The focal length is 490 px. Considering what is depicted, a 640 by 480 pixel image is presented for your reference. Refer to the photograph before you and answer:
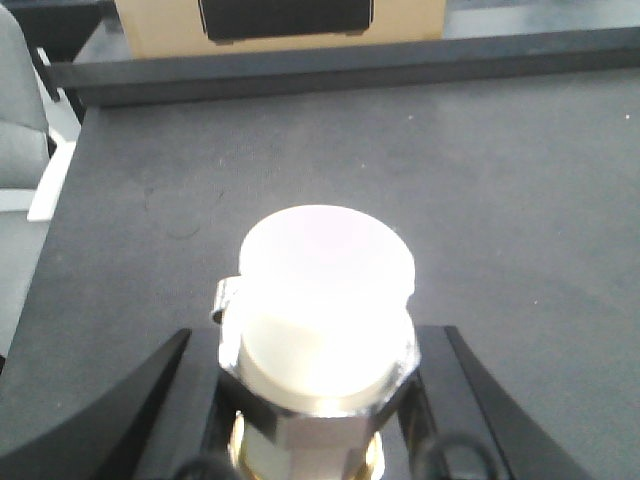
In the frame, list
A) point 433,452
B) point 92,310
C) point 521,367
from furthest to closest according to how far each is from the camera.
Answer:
point 92,310 > point 521,367 > point 433,452

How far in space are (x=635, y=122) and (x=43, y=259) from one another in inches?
32.14

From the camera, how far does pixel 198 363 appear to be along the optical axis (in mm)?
100

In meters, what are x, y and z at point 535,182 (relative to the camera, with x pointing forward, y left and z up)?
(0.649, -0.297, 0.046)

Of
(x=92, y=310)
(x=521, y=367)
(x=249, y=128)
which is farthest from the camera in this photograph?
(x=249, y=128)

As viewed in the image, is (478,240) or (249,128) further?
(249,128)

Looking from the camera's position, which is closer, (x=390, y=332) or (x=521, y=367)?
(x=390, y=332)

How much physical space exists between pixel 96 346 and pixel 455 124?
0.554 meters

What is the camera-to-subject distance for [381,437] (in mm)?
415

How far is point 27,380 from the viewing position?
497mm

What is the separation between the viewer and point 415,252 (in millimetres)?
574

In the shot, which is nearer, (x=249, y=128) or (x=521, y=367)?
(x=521, y=367)

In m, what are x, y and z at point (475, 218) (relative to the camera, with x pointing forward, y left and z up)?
(0.613, -0.207, -0.001)

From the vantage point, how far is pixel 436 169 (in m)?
0.671

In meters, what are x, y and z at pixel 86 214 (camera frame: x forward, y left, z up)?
(0.645, 0.287, 0.004)

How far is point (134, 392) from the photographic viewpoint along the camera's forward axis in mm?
87

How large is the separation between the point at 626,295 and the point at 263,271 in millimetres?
565

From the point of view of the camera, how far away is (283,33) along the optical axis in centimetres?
68.1

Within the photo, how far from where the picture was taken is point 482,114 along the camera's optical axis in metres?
0.736

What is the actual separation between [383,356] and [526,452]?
0.092 ft

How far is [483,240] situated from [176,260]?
14.38 inches

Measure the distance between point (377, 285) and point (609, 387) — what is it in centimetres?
48.3

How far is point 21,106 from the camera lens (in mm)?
909
